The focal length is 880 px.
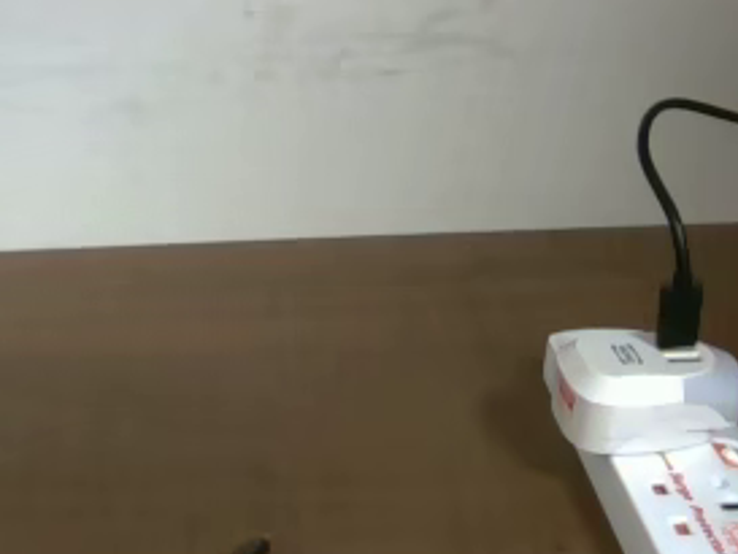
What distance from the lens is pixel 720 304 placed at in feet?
1.796

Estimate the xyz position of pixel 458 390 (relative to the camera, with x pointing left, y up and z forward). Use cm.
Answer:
(-4.4, -5.9, 45.8)

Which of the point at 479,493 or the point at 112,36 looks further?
the point at 112,36

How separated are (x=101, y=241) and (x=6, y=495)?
0.276 metres

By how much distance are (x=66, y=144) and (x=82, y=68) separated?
0.053 m

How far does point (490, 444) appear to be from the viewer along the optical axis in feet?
1.360

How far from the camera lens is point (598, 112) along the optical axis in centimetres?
61.4

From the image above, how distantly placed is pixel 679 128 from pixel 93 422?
43.3 cm

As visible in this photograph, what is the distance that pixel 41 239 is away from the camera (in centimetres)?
60.8

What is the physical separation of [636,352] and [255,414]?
0.178 metres

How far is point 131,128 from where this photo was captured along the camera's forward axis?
0.582 m

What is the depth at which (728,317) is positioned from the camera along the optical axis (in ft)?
1.749

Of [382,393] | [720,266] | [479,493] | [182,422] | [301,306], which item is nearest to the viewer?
[479,493]

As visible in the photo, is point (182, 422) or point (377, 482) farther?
point (182, 422)

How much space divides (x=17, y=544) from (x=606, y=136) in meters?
0.460

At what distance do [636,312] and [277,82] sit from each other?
0.869 feet

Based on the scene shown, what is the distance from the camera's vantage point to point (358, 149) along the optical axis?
0.607 meters

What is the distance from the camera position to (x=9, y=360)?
0.473 meters

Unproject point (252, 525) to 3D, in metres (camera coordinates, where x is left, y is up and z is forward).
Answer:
(0.049, -0.104, 0.359)

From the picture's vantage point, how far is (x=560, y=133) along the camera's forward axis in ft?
2.026

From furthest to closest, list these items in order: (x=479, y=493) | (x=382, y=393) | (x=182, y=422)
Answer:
(x=382, y=393)
(x=182, y=422)
(x=479, y=493)

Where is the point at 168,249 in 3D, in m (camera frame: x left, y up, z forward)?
(0.142, 0.019, 0.609)

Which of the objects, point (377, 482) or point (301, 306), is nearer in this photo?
point (377, 482)
